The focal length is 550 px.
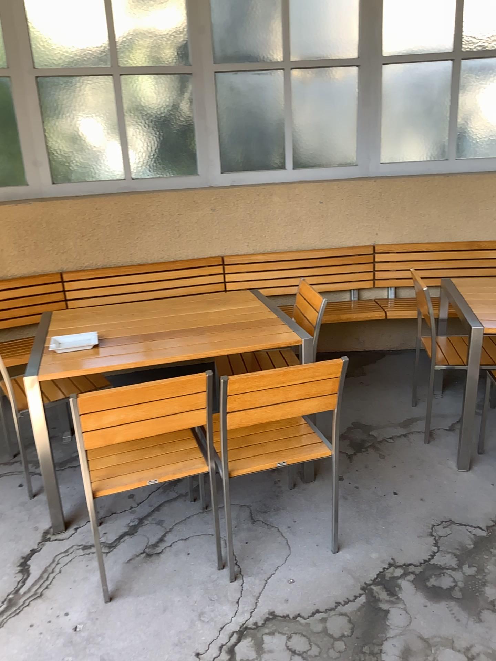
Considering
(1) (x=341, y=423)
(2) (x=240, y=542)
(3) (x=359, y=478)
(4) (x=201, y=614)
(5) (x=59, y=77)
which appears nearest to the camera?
(4) (x=201, y=614)

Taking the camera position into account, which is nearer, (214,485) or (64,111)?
(214,485)

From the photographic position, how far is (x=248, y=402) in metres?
1.83

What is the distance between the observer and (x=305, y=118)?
3.86 metres

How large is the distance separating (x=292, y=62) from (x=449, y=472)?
9.13 feet

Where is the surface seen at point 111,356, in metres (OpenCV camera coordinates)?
(-0.57, 0.14, 2.31)

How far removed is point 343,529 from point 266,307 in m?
1.38

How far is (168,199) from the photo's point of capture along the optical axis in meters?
3.75

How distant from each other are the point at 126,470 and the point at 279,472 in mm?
936

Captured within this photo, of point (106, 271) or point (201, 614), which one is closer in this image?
point (201, 614)

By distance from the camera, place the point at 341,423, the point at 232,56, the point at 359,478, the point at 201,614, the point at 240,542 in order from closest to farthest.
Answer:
the point at 201,614, the point at 240,542, the point at 359,478, the point at 341,423, the point at 232,56

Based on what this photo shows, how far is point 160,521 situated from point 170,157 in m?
2.47

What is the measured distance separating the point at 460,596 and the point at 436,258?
2.50 meters

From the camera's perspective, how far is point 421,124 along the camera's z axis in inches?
151

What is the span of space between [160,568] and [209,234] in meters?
2.33

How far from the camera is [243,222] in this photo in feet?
12.7

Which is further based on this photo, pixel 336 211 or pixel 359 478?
pixel 336 211

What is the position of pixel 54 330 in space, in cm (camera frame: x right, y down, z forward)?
(-89, 3, 254)

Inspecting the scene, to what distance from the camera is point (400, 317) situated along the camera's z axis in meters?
3.69

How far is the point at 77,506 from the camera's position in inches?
94.2

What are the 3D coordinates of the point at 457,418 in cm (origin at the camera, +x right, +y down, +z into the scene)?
(118, 54, 310)

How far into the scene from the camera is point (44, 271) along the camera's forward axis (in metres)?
3.60

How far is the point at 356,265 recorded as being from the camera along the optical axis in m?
3.96
